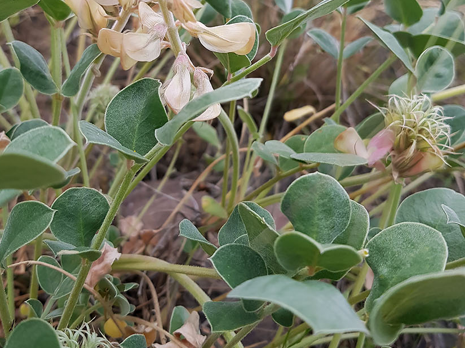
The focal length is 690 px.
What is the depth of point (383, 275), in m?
0.140
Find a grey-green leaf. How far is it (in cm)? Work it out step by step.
Location: (305, 302)
Edge pixels: (243, 282), (367, 329)
Size in pixels = sqrt((367 - 243)**2 + (329 - 282)**2) = 133 px
True size ~ 2.2 cm
Depth = focal length * true size / size in pixels = 690 * 2.2 / 133 = 11.4 cm
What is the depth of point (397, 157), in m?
0.181
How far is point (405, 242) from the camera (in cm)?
13.9
